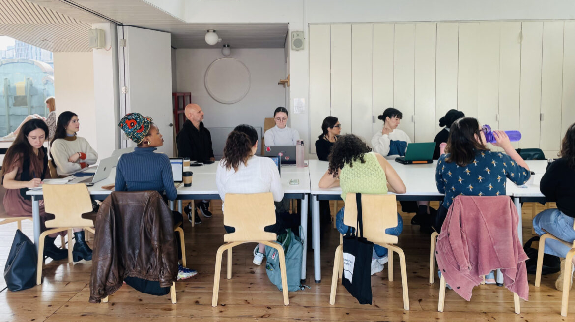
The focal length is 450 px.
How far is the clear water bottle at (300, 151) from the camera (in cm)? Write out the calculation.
Endpoints: (300, 139), (300, 167)
Actual size ≈ 28.3 cm
Apparent size = 167 - 139 = 28 px
Depth = focal length * actual size / apparent size = 450 * 28.3 / 28 = 454.8 cm
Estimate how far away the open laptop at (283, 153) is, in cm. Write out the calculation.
Endpoints: (264, 154), (296, 154)
Actual size ≈ 33.6 cm
Apparent size = 296 - 264 = 32 px
Depth = focal length * actual size / apparent size = 450 * 33.6 / 32 = 472.5 cm
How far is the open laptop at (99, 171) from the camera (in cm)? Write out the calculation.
Endpoints: (82, 183), (119, 156)
Actual size ≈ 36.7 cm
Apparent size = sqrt((119 - 82)^2 + (183 - 156)^2) = 46 px
Depth = focal length * actual size / apparent size = 450 * 36.7 / 46 = 359.0 cm
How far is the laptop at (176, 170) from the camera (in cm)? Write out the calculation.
Endpoints: (176, 158), (176, 183)
Actual size ≈ 20.2 cm
Apparent size = 183 - 158 = 25 px
Depth = focal length * actual size / apparent size = 450 * 20.2 / 25 = 363.6 cm
